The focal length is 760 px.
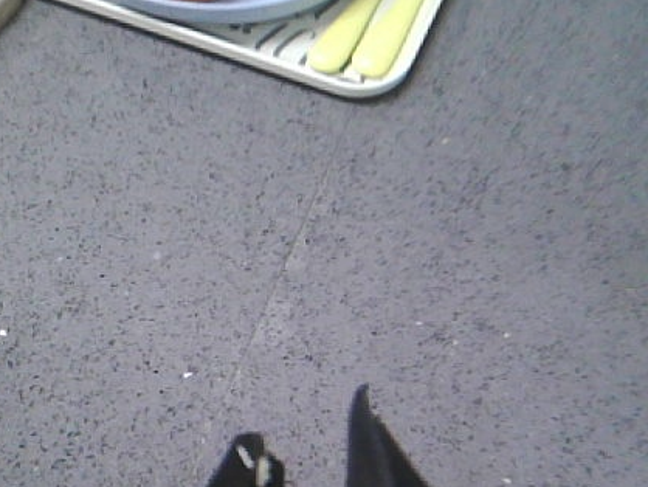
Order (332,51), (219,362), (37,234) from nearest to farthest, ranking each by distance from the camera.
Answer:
(219,362)
(37,234)
(332,51)

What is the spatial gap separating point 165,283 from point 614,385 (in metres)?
0.217

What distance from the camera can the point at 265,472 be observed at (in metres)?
0.096

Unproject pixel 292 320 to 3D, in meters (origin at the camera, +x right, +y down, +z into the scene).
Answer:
(-0.015, 0.037, 0.364)

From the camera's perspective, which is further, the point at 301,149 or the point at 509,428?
the point at 301,149

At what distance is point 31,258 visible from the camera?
0.372 meters

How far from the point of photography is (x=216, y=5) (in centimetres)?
43.3

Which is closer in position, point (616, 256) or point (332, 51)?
point (616, 256)

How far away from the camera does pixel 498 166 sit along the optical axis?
42.7 cm

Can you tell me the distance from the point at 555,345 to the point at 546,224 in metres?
0.072

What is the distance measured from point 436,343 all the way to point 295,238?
0.292ft

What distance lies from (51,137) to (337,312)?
186mm

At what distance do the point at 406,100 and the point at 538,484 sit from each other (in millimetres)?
228

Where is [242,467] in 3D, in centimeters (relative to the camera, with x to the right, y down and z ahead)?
(-1.0, 2.9, 9.7)

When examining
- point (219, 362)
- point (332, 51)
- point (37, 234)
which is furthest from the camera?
point (332, 51)

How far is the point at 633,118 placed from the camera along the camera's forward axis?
1.494ft

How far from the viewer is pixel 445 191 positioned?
41.5 cm

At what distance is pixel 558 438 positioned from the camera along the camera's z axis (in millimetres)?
340

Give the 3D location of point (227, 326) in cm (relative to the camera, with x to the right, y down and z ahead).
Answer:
(-4.6, 3.9, 35.9)

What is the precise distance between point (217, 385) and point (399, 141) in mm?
176

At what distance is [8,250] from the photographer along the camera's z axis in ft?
1.226

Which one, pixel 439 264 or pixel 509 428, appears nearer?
pixel 509 428

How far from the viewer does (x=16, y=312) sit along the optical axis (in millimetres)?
355
